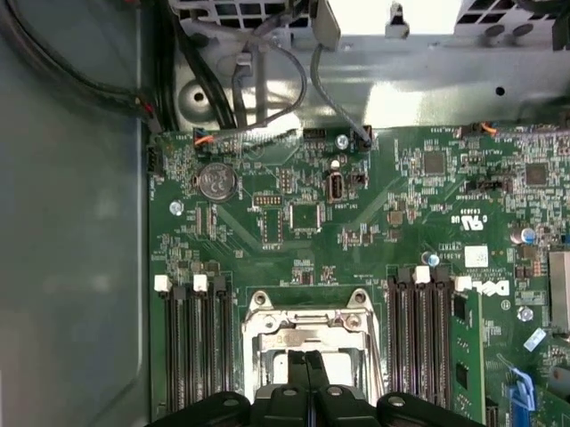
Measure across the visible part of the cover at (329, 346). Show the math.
Physical size ≈ 7.5 cm
Endpoints: (242, 348), (379, 345)
Size in the image = √((379 − 242)² + (348 − 345)²) = 137 px
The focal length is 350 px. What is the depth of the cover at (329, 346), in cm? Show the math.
Depth = focal length × physical size / size in the image = 350 × 7.5 / 137 = 19.2 cm
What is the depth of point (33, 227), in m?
0.113
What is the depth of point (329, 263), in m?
0.198
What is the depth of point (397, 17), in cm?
11.9
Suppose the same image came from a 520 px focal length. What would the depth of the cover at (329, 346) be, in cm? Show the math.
Depth = focal length × physical size / size in the image = 520 × 7.5 / 137 = 28.5 cm
